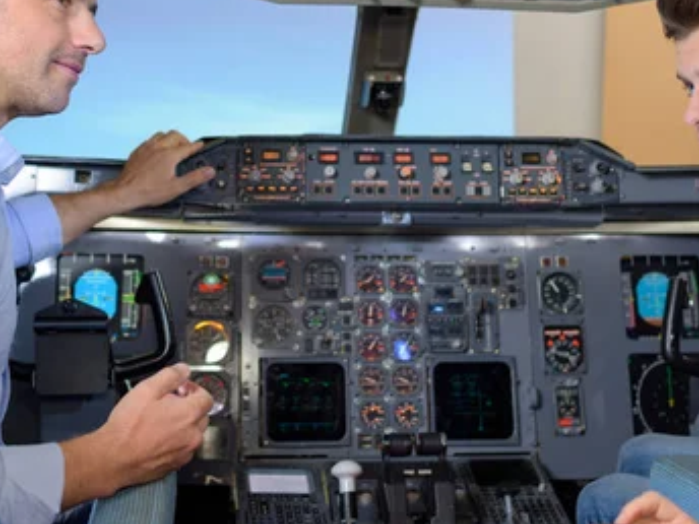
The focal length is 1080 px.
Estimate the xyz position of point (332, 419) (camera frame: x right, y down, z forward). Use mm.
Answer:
(-59, 535, 3683)

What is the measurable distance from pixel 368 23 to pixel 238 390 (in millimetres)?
1372

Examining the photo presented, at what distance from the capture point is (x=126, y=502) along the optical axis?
1394mm

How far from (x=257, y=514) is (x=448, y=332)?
961mm

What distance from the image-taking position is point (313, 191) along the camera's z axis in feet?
11.6

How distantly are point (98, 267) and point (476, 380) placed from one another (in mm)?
1355

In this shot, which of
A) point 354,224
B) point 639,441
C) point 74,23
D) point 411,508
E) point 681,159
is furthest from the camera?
point 681,159

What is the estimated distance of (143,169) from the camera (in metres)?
3.07

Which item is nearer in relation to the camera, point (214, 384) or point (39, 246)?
point (39, 246)

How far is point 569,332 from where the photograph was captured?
385 cm

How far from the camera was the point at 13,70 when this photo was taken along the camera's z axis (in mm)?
1824

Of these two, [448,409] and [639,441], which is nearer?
[639,441]

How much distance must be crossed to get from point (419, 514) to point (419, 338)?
818 millimetres

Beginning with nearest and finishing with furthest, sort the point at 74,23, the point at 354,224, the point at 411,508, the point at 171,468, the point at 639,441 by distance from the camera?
the point at 171,468 → the point at 74,23 → the point at 639,441 → the point at 411,508 → the point at 354,224

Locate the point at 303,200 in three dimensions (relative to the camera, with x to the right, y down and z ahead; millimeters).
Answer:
(-149, -203, 3515)

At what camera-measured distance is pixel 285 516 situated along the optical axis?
10.8ft

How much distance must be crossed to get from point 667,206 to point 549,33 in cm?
418

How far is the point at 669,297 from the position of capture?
3.20 meters

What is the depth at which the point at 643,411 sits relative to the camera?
380cm

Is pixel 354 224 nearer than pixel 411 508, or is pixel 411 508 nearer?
pixel 411 508

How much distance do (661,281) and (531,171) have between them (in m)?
0.69

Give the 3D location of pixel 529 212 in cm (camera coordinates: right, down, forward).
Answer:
(61, -17, 363)

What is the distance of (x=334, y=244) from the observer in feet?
12.5
